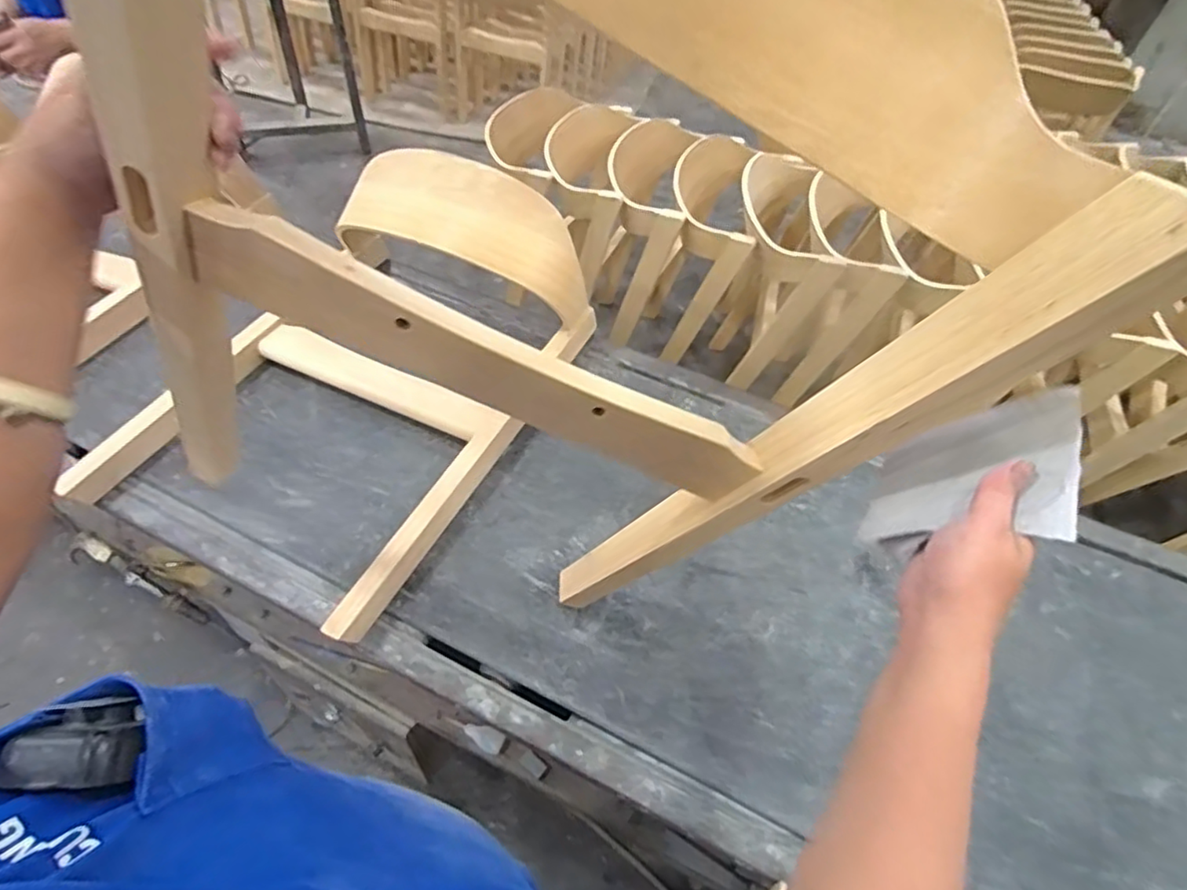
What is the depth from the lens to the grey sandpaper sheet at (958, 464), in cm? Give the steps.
Edges: (879, 473), (1081, 473)
Physical size across the view ≈ 13.7 cm
Size in pixels = 1081 - 879 = 202 px
Focal length ≈ 620 px
Depth = focal length × physical size / size in pixels = 620 × 13.7 / 202 = 42.0 cm
